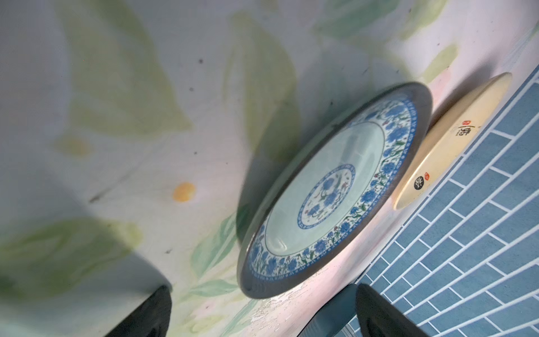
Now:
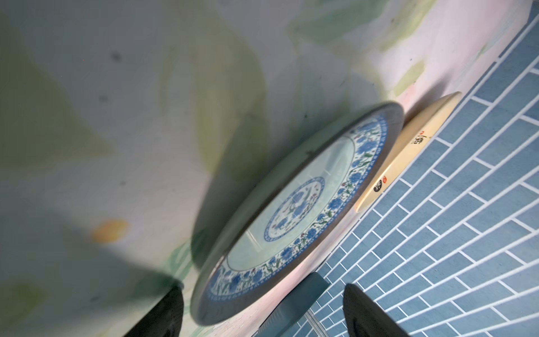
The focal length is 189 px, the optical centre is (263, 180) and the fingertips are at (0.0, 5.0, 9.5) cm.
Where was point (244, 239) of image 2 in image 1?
[277, 217]
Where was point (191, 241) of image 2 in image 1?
[237, 214]
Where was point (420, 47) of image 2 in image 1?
[448, 31]
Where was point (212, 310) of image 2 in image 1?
[255, 285]
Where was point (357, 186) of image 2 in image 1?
[391, 176]
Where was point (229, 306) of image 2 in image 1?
[269, 286]
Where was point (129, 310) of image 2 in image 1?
[188, 272]
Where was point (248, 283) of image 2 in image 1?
[283, 270]
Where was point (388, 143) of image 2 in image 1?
[420, 127]
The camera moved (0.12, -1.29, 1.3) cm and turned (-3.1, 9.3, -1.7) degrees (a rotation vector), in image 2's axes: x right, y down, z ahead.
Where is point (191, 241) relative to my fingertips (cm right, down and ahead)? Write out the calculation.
In image 1: (237, 214)
Lens distortion: small
Corrected for the turn = (237, 214) rotated by (3.1, -9.3, 1.7) degrees = (204, 203)
Disparity in y = 203 - 241 = -38 px
Pixels from centre = 203 - 180 = 23 px
Depth = (focal length · move down - pixels from centre · move ahead) / disparity = (189 · (-1.29) - 23 · 1.3) / (-38) = (-243.81 - 29.9) / (-38) = -273.71 / (-38) = 7.2 cm
Right of the camera = (x - centre x) · depth / focal length = (191 - 263) · 7.2 / 189 = -2.7 cm
Down from the camera = (y - centre y) · depth / focal length = (241 - 180) · 7.2 / 189 = 2.3 cm
From the fingertips = (right, down, depth) - fingertips = (-2.7, 2.3, 7.2) - (0.0, 5.0, 9.5) = (-2.7, -2.7, -2.3) cm
If I closed now, would that point be between the fingertips? no
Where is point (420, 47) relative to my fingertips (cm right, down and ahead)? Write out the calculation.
In image 1: (448, 31)
Lens distortion: small, but non-square pixels can throw off triangulation
Estimated depth ≈ 10.7 cm
Right of the camera ≈ 8.9 cm
Down from the camera ≈ -7.1 cm
From the fingertips = (right, down, depth) - fingertips = (8.9, -7.1, 10.7) - (0.0, 5.0, 9.5) = (8.9, -12.1, 1.2) cm
If I closed now, would that point be between the fingertips? no
